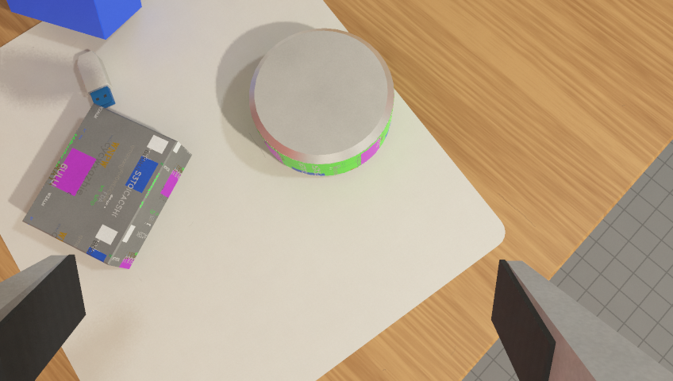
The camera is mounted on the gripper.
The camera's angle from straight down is 14 degrees.
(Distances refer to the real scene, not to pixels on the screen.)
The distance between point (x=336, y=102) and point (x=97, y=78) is 16.2 cm.
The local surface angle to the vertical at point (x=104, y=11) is 0 degrees.
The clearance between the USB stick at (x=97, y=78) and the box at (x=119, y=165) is 0.9 cm.
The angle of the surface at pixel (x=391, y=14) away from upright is 90 degrees.
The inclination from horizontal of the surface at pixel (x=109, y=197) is 0 degrees.
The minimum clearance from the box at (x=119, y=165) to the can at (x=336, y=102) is 4.6 cm.
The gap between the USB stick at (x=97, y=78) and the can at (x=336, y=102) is 9.4 cm.
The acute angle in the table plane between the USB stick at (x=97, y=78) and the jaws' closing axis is 65 degrees.
